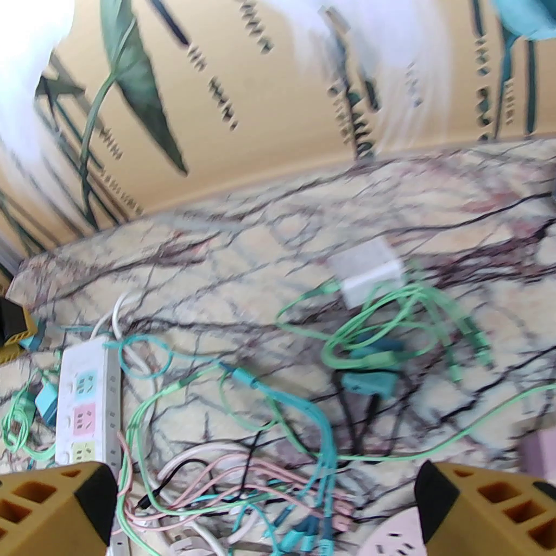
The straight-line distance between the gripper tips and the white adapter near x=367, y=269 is 9.7 inches.
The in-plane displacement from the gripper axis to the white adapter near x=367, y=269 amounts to 3.3 inches right and 1.9 inches down.
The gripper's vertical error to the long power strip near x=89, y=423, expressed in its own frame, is 7.5 inches down.
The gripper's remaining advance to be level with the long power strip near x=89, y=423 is 6.3 inches.
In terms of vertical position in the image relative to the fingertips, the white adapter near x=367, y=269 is further up.
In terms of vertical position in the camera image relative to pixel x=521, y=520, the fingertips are further up.
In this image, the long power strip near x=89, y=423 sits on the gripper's left.
